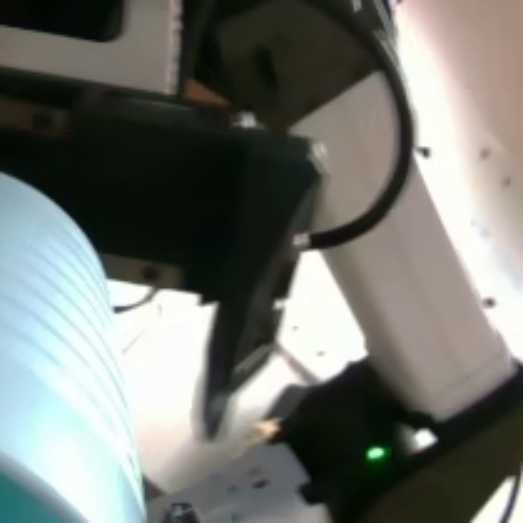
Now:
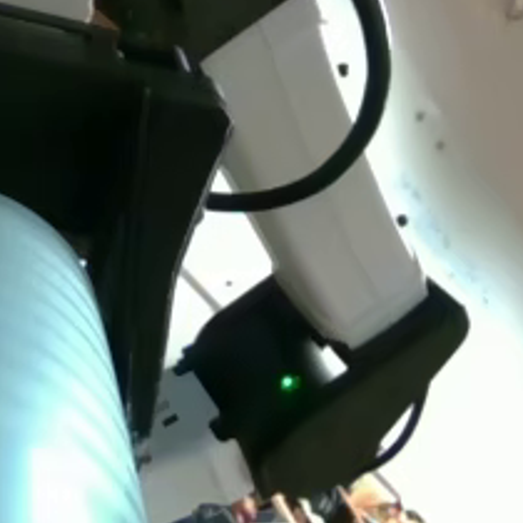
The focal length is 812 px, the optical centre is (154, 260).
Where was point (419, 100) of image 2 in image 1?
[483, 137]
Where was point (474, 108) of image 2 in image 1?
out of view
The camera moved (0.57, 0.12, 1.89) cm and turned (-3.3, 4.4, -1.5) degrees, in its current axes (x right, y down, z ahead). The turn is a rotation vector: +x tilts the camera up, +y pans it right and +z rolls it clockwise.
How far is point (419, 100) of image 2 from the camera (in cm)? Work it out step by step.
In image 1: (483, 137)
Lens distortion: small
Corrected for the turn = (483, 137) rotated by (3.3, -4.4, 1.5) degrees = (419, 101)
Disparity in y = 101 - 100 = 1 px, too small to triangulate
Depth: about 268.4 cm
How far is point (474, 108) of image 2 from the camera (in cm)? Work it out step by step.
In image 1: out of view, so can't triangulate
Depth: about 272.3 cm
